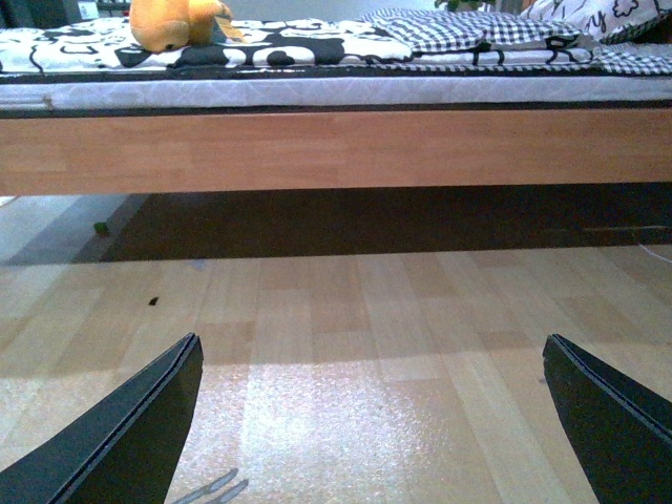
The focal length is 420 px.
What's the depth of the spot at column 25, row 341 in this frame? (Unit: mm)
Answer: Approximately 897 mm
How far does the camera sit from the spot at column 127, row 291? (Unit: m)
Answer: Approximately 1.031 m
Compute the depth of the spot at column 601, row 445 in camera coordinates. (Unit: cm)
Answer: Approximately 8.3 cm
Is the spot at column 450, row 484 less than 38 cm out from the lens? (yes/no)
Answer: No
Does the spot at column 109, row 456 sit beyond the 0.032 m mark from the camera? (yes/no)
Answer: Yes
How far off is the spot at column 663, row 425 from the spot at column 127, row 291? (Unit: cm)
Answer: Approximately 112.0 cm
